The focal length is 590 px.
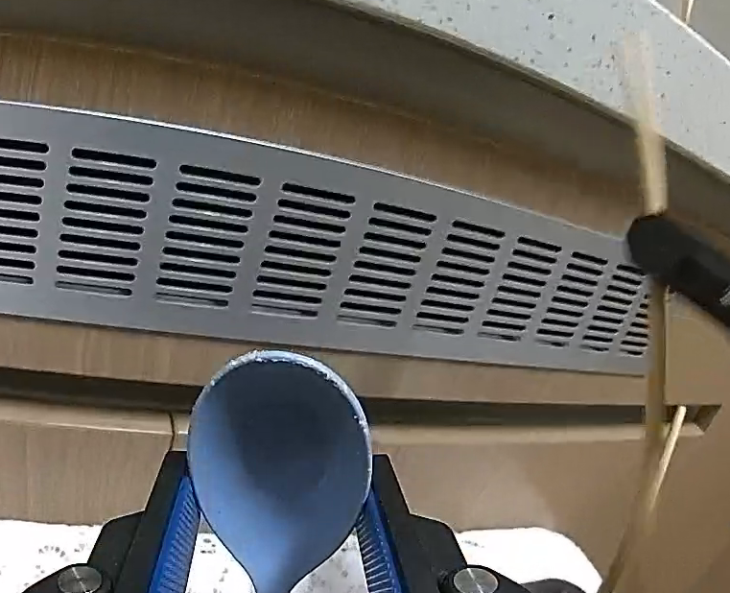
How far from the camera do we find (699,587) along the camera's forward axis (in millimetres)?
747

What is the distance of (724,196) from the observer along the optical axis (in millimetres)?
311

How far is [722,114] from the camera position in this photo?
0.245 m

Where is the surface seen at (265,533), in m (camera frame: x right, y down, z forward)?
(-0.018, 0.044, 0.103)

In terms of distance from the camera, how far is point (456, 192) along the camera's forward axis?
23.8cm

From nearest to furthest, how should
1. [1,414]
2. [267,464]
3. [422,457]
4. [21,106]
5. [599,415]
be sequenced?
[267,464] → [21,106] → [1,414] → [422,457] → [599,415]

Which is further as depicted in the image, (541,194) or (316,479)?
(541,194)

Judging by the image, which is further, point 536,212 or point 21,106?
point 536,212

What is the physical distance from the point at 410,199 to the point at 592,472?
0.277m

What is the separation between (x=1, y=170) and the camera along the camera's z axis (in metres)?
0.167

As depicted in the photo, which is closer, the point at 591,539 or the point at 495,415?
the point at 495,415

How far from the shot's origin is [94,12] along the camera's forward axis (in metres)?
0.157

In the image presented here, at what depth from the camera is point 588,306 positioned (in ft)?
1.002

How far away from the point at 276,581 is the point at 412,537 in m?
0.028

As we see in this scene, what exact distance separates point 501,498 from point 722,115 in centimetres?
26.6

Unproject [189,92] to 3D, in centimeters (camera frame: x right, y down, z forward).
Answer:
(-5.7, -6.9, 18.2)

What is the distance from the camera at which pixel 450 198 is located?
0.239 m

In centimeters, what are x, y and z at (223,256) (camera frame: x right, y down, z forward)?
(-5.2, -1.5, 21.4)

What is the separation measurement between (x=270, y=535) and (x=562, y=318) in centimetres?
23.5

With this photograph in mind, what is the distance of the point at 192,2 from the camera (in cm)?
16.8

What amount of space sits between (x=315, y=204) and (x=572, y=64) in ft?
0.370

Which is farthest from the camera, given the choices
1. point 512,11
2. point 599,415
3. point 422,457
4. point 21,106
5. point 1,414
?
point 599,415

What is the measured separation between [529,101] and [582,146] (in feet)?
0.131
